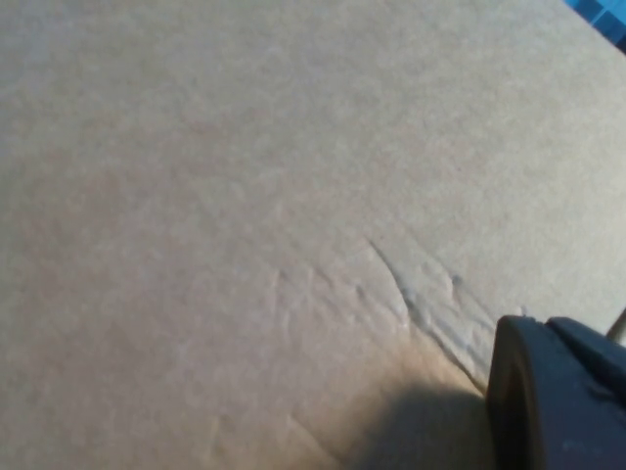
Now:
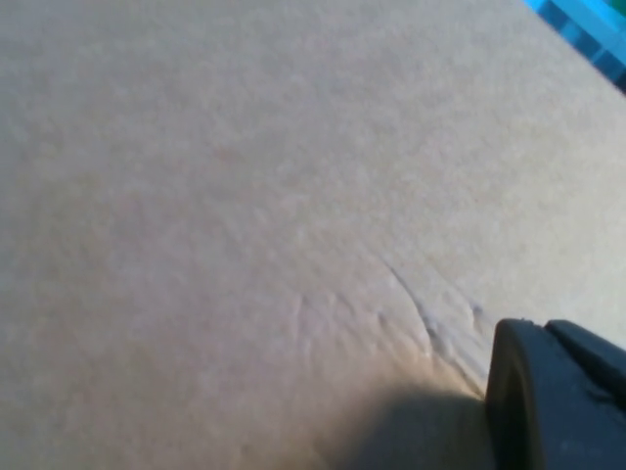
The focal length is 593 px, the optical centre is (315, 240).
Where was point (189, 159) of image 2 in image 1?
[163, 135]
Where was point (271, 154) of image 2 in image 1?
[248, 128]
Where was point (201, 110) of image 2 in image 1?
[176, 85]
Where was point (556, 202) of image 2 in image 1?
[542, 168]
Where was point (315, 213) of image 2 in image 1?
[293, 187]
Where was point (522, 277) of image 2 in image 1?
[505, 245]
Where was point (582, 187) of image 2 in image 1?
[570, 152]
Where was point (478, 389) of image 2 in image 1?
[457, 360]
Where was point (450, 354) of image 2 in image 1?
[428, 325]
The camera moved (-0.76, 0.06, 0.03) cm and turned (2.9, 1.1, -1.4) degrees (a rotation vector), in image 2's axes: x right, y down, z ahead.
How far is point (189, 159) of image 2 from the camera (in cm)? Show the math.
Same point in image 1: (163, 135)
Lens distortion: small
Without the rotation = (163, 135) rotated by (-2.9, -1.1, 1.4) degrees = (154, 161)
Disparity in x = 154 - 189 = -35 px
Pixels from centre = 154 - 315 = -161 px
Depth = (focal length · move right - pixels from centre · move ahead) / disparity = (593 · (-0.76) - (-161) · 0.03) / (-35) = (-450.68 - (-4.83)) / (-35) = -445.85 / (-35) = 12.7 cm
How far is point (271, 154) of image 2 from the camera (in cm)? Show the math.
Same point in image 1: (248, 128)
Lens distortion: small
Without the rotation = (248, 128) rotated by (-2.9, -1.1, 1.4) degrees = (239, 157)
Disparity in x = 239 - 271 = -32 px
Pixels from centre = 239 - 315 = -76 px
Depth = (focal length · move right - pixels from centre · move ahead) / disparity = (593 · (-0.76) - (-76) · 0.03) / (-32) = (-450.68 - (-2.28)) / (-32) = -448.4 / (-32) = 14.0 cm
